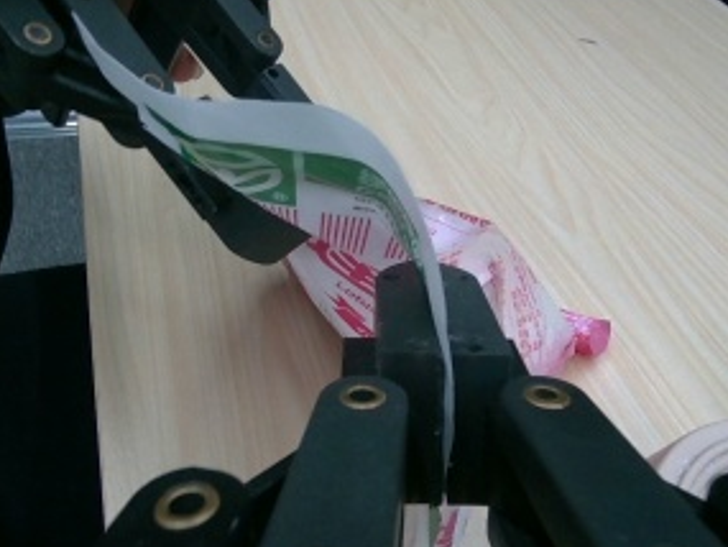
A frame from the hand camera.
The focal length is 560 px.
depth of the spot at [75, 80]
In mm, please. approximately 132 mm
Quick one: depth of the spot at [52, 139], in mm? approximately 1150 mm
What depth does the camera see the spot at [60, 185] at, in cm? approximately 107.4 cm
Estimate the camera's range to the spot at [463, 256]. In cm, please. approximately 19.4 cm
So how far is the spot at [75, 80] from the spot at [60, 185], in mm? approximately 1082 mm
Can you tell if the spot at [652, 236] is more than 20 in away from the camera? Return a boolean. false
